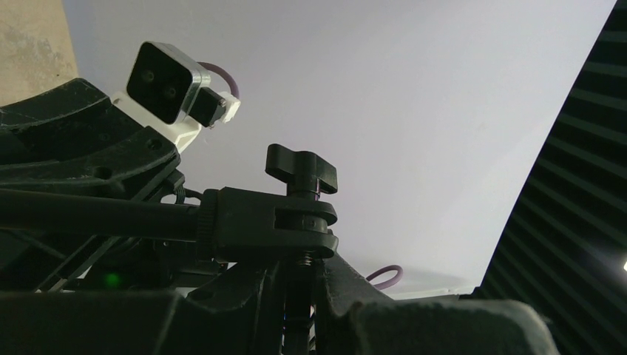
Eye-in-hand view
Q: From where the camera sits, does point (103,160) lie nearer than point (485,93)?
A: Yes.
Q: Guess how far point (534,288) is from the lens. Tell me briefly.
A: The camera is 81.5 inches from point (534,288).
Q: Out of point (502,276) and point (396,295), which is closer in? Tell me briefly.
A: Point (396,295) is nearer the lens.
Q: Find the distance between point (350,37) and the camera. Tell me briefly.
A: That's 21.1 inches.
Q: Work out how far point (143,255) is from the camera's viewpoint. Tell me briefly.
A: The depth is 7.2 inches.
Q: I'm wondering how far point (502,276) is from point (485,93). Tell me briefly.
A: 85.3 inches or so.
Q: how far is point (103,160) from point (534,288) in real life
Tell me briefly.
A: I get 100.6 inches.
